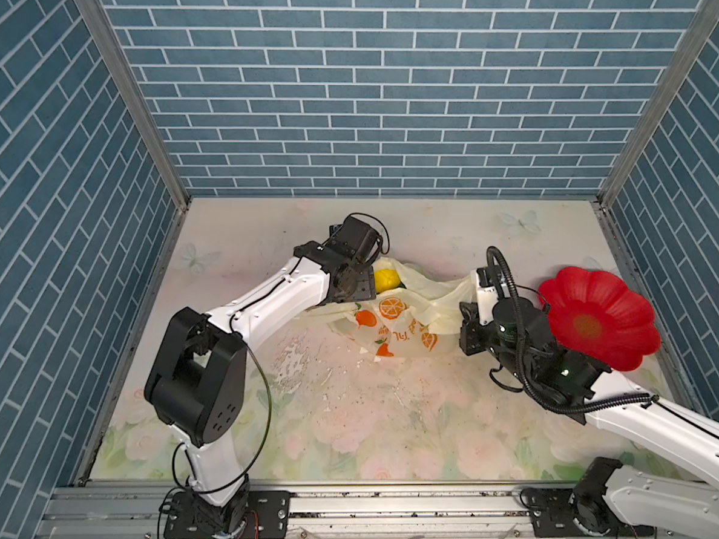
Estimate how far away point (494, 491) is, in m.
0.787
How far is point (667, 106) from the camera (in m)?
1.021
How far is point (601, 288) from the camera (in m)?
1.023
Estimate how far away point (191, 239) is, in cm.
115.9
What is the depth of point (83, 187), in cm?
85.5
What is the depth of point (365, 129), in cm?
109.6
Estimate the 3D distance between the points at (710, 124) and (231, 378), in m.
0.995
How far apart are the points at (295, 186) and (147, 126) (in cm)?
38.8
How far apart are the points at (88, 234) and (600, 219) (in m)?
1.227
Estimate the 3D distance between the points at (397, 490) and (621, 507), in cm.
35.4
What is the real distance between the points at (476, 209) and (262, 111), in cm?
61.1
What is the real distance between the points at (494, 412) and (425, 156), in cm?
63.7
